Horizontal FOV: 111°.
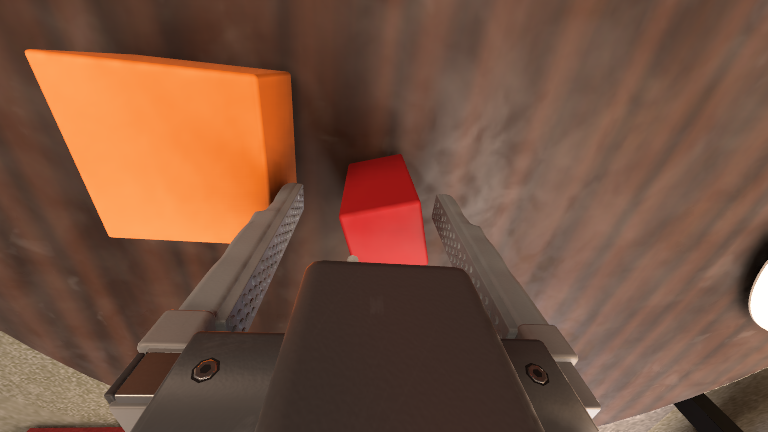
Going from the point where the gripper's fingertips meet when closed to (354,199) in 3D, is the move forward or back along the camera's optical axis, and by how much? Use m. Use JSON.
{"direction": "back", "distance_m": 0.028}

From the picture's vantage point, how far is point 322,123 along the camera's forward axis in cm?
18.3

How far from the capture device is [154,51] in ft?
0.519

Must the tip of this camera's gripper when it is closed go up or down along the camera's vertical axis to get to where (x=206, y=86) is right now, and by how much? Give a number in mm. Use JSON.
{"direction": "up", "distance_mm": 46}

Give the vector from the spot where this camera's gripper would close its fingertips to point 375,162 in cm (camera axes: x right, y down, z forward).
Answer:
(0.3, -2.8, 1.9)

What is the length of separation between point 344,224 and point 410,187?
0.129 ft

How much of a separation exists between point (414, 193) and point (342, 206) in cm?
3.7

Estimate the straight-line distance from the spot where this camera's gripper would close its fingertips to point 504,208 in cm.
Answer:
12.1

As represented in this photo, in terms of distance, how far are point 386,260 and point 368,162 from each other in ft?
0.259

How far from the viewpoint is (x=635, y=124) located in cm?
19.4

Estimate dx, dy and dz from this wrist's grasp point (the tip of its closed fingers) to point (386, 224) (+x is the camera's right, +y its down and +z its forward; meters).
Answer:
(0.010, 0.013, -0.037)

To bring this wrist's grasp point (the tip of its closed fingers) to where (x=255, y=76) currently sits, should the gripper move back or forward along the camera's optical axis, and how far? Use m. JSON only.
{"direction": "back", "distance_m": 0.052}

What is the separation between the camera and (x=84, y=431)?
1.165 metres

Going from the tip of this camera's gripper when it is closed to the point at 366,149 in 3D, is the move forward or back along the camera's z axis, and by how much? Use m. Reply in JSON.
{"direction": "forward", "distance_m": 0.025}

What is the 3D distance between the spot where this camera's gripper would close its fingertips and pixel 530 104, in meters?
0.129

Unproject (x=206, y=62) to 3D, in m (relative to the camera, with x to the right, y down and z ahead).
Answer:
(-0.107, -0.093, 0.162)

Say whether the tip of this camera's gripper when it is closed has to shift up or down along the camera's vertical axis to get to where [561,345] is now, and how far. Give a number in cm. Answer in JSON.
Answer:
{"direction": "down", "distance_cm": 4.6}

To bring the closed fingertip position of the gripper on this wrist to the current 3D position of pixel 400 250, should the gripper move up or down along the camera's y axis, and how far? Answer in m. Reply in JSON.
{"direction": "down", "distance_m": 0.027}

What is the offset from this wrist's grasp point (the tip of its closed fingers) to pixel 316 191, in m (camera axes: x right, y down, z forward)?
(-0.043, -0.009, 0.038)

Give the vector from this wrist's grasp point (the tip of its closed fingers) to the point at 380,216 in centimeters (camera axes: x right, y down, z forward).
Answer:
(0.7, 1.0, -4.0)
